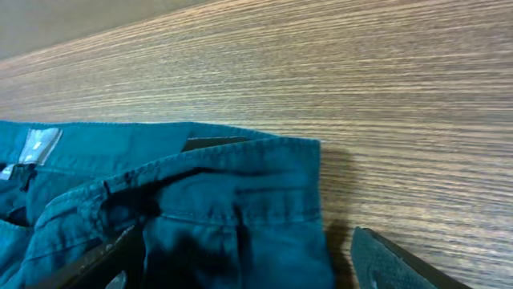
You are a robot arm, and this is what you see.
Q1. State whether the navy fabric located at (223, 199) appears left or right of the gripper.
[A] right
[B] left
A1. B

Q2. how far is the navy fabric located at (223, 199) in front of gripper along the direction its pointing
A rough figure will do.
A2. 2 centimetres.

